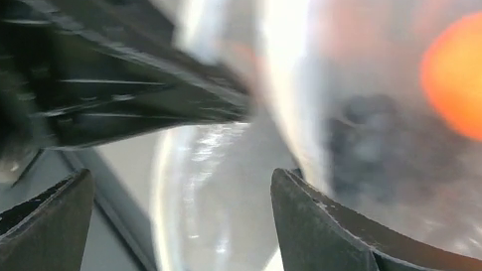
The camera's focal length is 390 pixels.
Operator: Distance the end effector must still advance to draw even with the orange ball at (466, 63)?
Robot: Close to 8.6 centimetres.
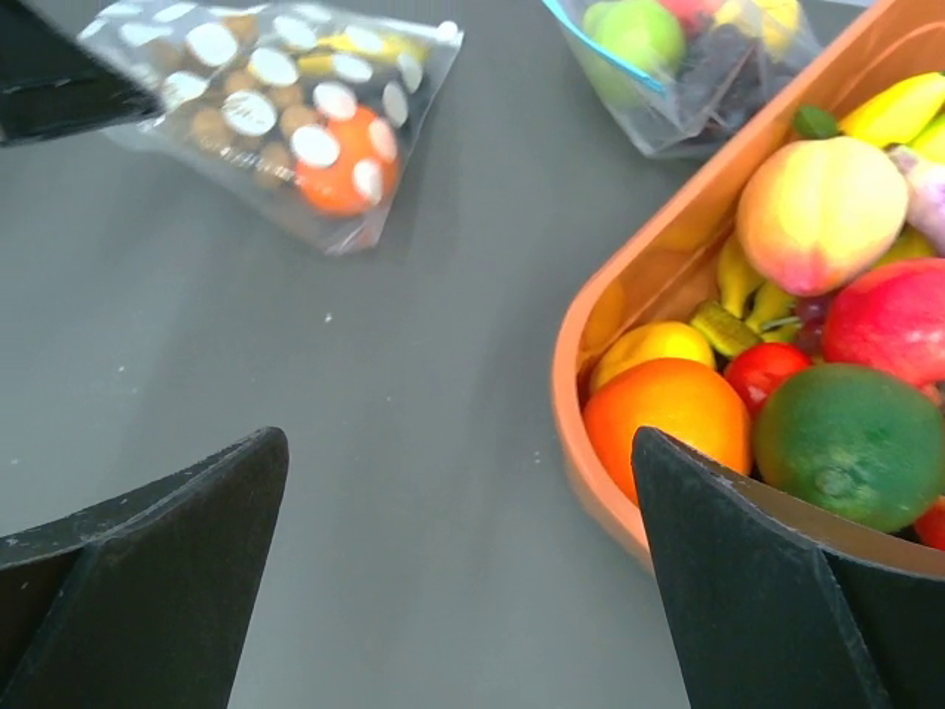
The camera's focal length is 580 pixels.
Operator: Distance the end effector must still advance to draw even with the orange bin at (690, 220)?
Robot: Close to 15.7 centimetres.
